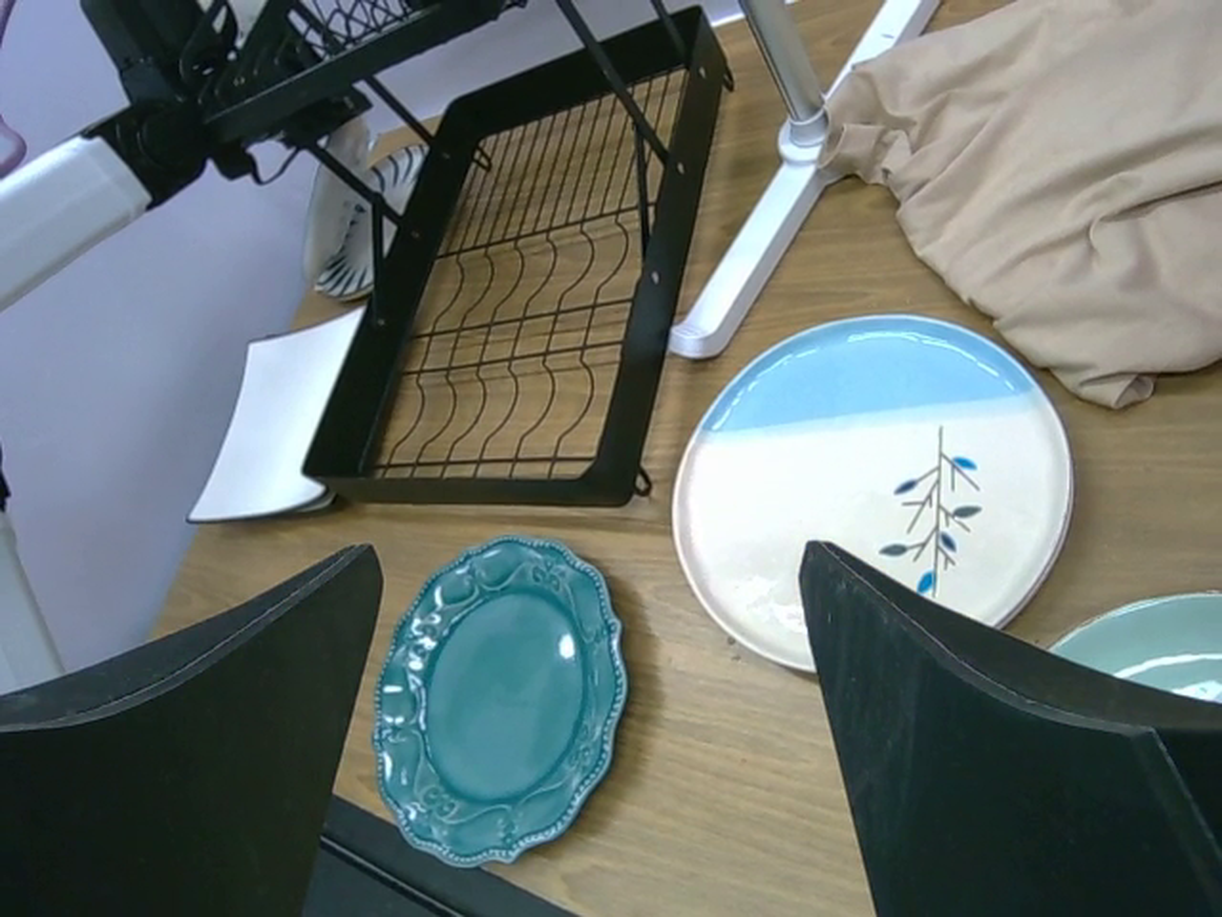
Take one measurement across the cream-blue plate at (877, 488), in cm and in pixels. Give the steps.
Physical size: about 21.1 cm
Opposite edges: (672, 534), (1069, 437)
Size in the image = sqrt((1069 - 672)^2 + (534 - 437)^2) = 409 px
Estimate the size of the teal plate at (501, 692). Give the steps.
Physical size: about 19.9 cm
Opposite edges: (493, 862), (508, 538)
Size in the image = sqrt((508 - 493)^2 + (862 - 538)^2) = 324 px
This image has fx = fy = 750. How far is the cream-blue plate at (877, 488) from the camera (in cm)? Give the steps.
Distance = focal length * physical size / size in the image = 750 * 21.1 / 409 = 38.7 cm
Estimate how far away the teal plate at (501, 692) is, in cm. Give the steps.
Distance = focal length * physical size / size in the image = 750 * 19.9 / 324 = 46.1 cm
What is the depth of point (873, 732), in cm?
10.7
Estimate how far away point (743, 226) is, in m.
0.553
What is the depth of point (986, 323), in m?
0.425
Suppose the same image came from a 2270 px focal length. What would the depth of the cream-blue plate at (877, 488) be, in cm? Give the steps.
Distance = focal length * physical size / size in the image = 2270 * 21.1 / 409 = 117.1 cm
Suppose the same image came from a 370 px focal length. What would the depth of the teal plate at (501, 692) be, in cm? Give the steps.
Distance = focal length * physical size / size in the image = 370 * 19.9 / 324 = 22.7 cm
